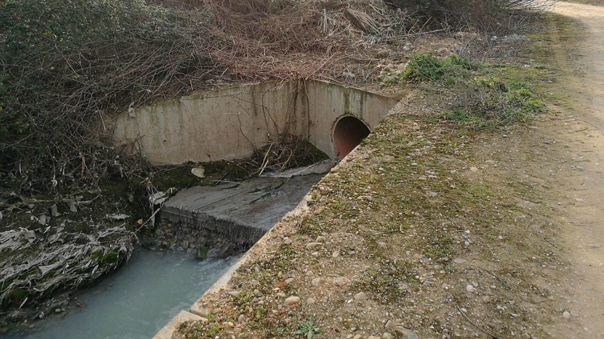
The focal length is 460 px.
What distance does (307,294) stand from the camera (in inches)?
139

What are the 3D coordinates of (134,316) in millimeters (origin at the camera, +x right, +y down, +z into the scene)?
(-2137, 1870, 5840)

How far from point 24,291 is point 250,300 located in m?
4.02

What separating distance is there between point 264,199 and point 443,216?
4.22 metres

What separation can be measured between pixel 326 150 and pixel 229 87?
246 centimetres

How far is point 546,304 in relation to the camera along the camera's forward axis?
3326 mm

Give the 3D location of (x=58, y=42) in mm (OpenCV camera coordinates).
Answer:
(-4064, -2118, 7637)

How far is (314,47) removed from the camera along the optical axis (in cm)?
1026

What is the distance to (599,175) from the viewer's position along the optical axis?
16.0 feet

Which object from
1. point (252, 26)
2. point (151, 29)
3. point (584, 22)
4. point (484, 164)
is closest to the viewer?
point (484, 164)

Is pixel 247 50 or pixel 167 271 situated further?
pixel 247 50

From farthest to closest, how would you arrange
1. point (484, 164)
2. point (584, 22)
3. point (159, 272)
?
point (584, 22) > point (159, 272) > point (484, 164)

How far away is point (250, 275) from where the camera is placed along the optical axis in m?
3.77

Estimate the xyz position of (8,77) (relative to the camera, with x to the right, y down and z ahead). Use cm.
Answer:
(-458, -144, 713)

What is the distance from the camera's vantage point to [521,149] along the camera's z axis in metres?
5.45

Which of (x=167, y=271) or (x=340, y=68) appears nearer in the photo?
(x=167, y=271)

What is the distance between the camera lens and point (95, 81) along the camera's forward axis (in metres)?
7.92

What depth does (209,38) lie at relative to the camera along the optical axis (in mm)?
9469

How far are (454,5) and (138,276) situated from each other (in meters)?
9.78

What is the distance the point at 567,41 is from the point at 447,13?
283 cm

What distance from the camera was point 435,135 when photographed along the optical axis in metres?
5.89

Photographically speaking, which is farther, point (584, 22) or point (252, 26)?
point (584, 22)

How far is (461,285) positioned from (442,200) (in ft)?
3.92
